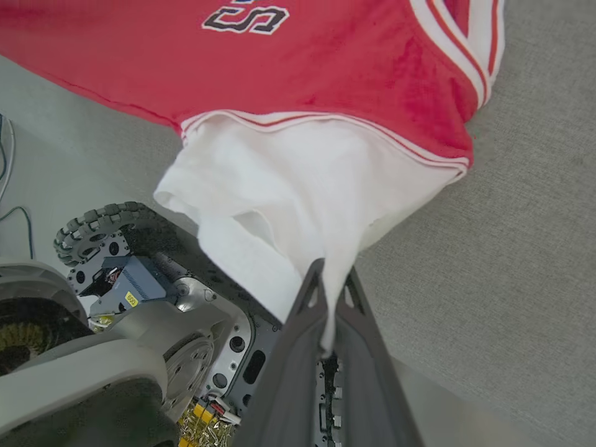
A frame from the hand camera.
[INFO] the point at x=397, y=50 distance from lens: 6.8 inches
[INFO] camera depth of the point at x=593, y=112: 5.8 inches
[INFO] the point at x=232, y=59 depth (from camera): 8.8 inches
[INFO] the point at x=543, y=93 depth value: 6.2 inches
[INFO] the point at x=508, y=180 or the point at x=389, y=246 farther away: the point at x=389, y=246
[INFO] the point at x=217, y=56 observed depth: 9.0 inches
